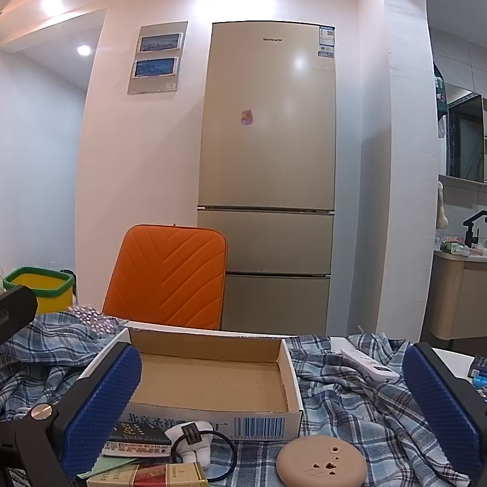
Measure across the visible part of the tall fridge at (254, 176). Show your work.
Actual span ≈ 50.2 cm
Endpoints: (200, 174), (334, 180)
Span in pixels = √((334 - 200)² + (180 - 174)²) = 134 px
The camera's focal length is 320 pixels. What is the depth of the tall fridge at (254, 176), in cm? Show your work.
Depth = focal length · actual span / span in pixels = 320 · 50.2 / 134 = 119.9 cm
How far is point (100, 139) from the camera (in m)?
1.579
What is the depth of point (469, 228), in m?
1.589
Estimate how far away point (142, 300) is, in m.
0.773
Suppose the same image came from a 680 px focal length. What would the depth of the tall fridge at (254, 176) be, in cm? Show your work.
Depth = focal length · actual span / span in pixels = 680 · 50.2 / 134 = 254.7 cm
